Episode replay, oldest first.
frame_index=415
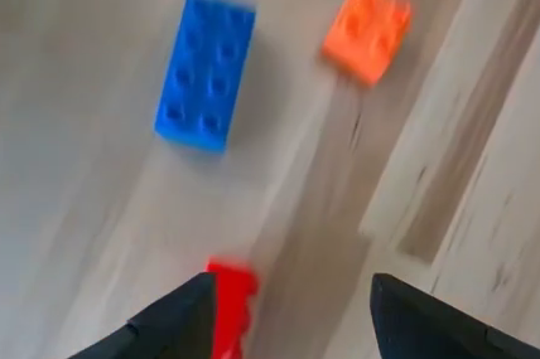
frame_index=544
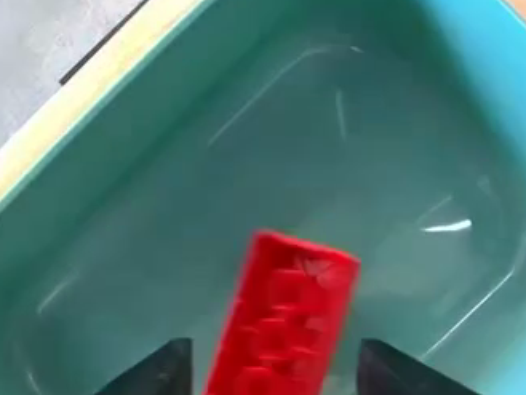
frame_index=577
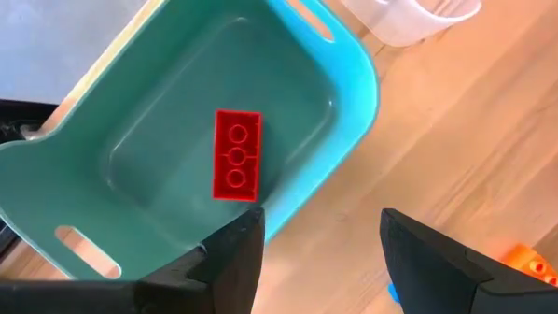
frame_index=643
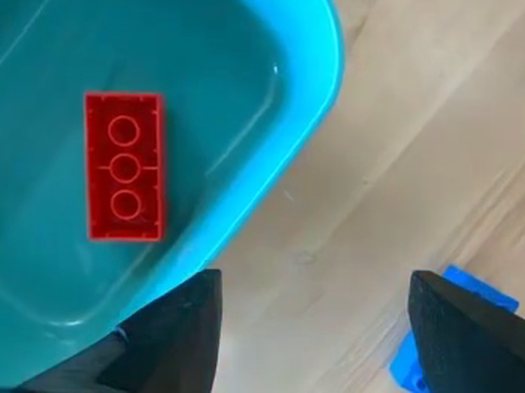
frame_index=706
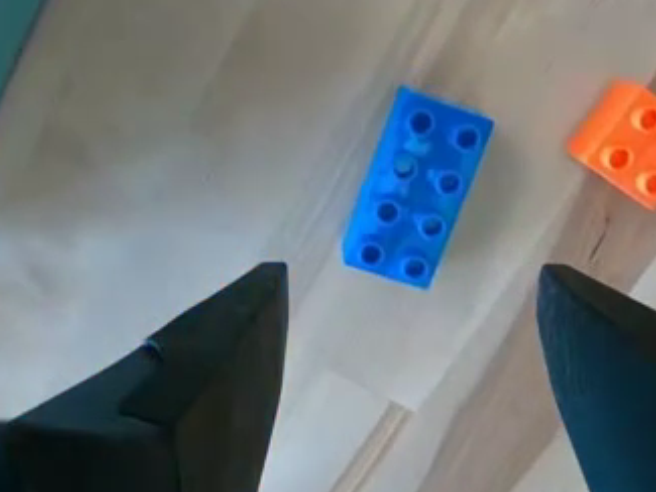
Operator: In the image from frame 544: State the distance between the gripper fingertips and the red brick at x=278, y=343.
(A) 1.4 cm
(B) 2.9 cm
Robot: B
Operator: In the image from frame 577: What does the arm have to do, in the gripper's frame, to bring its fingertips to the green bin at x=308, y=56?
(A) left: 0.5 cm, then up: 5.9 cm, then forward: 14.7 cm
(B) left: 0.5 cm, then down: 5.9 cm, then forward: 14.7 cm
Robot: A
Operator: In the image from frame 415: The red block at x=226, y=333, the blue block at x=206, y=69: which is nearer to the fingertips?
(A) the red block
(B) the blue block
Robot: A
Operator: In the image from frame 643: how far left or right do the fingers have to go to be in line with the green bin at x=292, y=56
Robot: Left: 0.5 cm.
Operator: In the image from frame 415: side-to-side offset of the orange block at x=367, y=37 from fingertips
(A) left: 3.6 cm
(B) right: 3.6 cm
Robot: B
